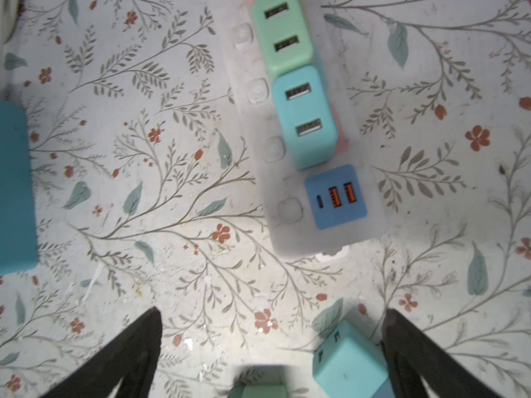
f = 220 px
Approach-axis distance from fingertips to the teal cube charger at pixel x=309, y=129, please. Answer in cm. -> 5.1 cm
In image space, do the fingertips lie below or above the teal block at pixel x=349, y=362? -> above
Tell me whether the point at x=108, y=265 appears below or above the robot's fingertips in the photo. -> above
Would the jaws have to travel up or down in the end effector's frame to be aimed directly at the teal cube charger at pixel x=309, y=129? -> up
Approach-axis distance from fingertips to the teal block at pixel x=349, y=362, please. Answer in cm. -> 2.2 cm
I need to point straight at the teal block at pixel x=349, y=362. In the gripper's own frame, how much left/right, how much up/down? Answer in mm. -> 52 mm to the right and 71 mm down
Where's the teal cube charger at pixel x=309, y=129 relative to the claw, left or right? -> right
